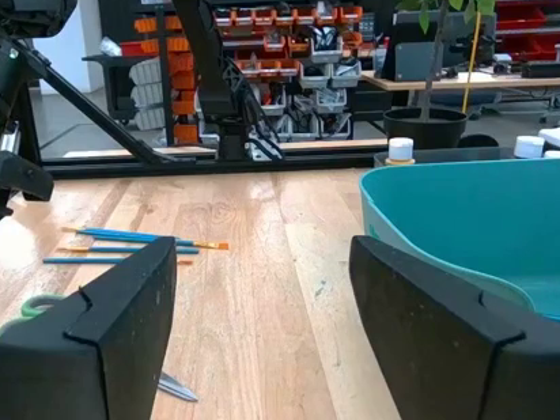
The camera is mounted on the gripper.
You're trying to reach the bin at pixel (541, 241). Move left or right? Right
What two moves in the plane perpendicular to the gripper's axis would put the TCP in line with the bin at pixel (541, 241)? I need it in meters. Right 0.267 m, down 0.127 m
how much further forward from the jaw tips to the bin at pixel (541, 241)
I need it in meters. 0.238 m
